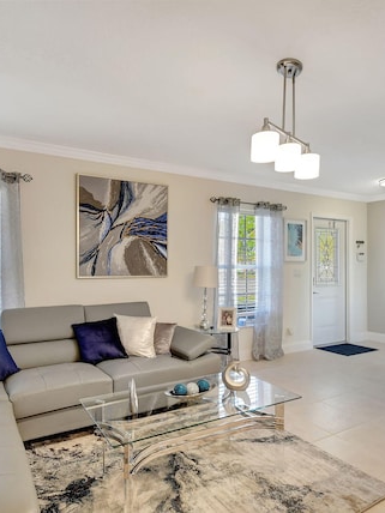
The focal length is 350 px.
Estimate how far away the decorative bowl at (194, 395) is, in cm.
240.0
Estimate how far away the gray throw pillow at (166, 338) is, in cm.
342.8
